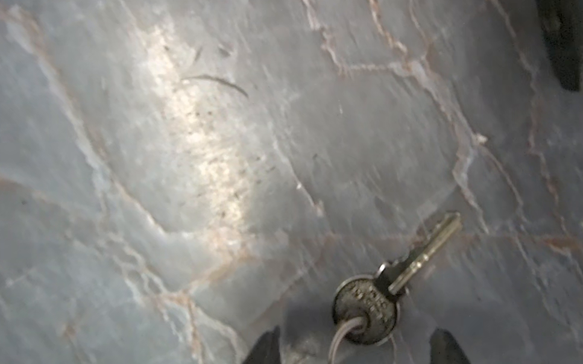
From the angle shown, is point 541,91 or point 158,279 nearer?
point 541,91

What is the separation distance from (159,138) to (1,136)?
3.6cm

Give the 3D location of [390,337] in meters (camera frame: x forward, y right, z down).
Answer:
(0.107, 0.026, 0.037)

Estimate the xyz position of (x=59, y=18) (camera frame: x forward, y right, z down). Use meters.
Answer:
(0.096, -0.051, -0.035)

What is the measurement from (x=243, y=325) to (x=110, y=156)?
5.0 centimetres

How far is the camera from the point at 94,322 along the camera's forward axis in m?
0.116

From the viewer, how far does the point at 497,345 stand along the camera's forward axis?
0.104 metres

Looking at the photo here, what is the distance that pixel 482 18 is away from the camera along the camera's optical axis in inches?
3.24

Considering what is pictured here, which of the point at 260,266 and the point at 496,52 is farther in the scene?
the point at 260,266

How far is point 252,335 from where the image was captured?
0.111m

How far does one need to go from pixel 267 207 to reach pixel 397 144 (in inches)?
1.34

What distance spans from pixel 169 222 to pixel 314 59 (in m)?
0.051

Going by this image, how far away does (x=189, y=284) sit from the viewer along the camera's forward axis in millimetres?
110

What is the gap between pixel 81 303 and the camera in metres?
0.115

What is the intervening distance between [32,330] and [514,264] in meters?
0.122

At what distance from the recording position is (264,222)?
10.3 centimetres

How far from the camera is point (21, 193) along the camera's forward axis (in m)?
0.109

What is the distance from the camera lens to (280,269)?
0.105 meters

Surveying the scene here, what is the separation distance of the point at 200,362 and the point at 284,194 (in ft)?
0.156

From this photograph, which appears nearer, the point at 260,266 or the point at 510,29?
the point at 510,29

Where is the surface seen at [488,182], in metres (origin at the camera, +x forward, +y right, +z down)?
(0.092, 0.048, 0.000)
